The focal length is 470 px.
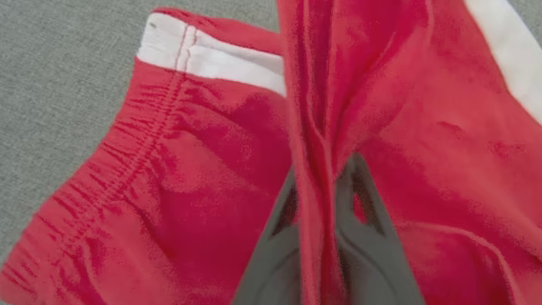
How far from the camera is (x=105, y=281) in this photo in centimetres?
15.6

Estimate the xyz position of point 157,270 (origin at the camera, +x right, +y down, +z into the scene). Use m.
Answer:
(-0.035, 0.037, 0.154)

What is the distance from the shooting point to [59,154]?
216mm

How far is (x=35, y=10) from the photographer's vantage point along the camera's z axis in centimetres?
24.3

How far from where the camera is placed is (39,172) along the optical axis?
0.702 ft

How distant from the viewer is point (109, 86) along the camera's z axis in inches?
8.91

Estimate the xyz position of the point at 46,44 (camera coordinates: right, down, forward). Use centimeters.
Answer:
(-10.4, -5.1, 23.6)

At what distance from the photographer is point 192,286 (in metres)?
0.153

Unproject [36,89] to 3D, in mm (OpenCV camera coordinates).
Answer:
(-104, -29, 227)

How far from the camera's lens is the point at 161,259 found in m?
0.156

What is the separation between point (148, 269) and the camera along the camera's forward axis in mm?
154

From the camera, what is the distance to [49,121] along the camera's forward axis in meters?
0.222
